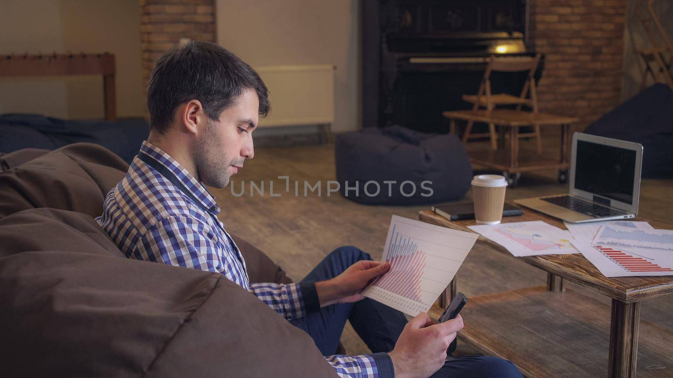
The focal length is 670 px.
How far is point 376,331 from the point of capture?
5.26 ft

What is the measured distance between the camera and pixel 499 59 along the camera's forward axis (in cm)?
633

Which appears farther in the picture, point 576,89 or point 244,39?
point 576,89

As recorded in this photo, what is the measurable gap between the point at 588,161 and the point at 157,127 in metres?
1.39

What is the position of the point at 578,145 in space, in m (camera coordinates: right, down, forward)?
(0.76, -0.14, 2.11)

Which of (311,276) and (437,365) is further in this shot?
(311,276)

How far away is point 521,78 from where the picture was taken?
6564 millimetres

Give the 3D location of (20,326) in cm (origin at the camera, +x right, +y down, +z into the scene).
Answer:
(-38, 16, 79)

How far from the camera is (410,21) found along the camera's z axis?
20.7 feet

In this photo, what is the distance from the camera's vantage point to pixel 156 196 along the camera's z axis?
117cm

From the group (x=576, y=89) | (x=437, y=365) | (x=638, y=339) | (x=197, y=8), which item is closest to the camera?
(x=437, y=365)

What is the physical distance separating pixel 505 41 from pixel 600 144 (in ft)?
15.7

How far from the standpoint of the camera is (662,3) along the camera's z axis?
743cm

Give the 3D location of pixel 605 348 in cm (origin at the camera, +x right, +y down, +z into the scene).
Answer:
(73, 43, 181)

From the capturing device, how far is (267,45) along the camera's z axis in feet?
20.3

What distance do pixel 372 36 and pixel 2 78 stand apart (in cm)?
453

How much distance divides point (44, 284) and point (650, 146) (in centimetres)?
475

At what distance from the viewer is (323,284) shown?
1.54 m

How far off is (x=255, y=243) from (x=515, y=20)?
449cm

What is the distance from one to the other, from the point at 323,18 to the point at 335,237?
353cm

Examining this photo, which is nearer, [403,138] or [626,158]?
[626,158]

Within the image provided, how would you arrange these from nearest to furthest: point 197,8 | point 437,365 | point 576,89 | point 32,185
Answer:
1. point 437,365
2. point 32,185
3. point 197,8
4. point 576,89

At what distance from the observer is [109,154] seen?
76.0 inches
